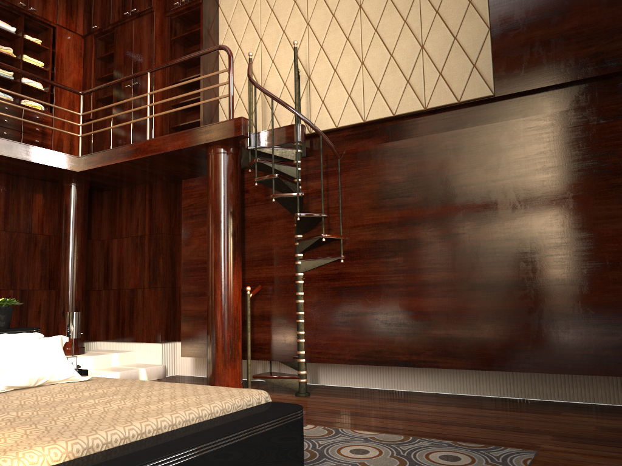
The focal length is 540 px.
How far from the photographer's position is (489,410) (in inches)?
150

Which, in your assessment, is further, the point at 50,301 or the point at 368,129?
the point at 50,301

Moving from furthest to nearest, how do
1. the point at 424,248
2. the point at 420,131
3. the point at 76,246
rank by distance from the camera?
1. the point at 76,246
2. the point at 420,131
3. the point at 424,248

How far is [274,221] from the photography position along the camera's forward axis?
489 cm

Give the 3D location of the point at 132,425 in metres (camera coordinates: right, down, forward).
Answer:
(-0.63, 0.68, 1.91)

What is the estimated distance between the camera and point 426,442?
2.97 metres

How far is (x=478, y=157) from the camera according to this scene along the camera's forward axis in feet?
13.1

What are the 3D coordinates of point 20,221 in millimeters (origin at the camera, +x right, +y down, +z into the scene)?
(-3108, -127, 5761)

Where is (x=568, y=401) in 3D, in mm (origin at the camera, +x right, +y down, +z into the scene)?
(1938, 1271, 4048)

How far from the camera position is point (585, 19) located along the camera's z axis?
425cm

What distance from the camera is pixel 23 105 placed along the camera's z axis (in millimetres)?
6072

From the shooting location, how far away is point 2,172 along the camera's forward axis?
563 centimetres

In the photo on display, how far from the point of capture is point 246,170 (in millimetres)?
5120

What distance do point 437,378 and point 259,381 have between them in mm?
1830

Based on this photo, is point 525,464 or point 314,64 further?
point 314,64

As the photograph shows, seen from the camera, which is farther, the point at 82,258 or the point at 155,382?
the point at 82,258

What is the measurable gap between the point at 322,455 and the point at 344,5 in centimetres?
432

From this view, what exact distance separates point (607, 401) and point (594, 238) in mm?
1278

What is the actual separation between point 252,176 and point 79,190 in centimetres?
221

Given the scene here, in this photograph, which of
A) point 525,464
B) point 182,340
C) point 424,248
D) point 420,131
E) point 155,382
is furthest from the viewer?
point 182,340

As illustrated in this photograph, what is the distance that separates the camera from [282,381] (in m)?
4.62

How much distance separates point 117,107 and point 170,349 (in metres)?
2.91

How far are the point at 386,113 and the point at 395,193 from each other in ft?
3.55
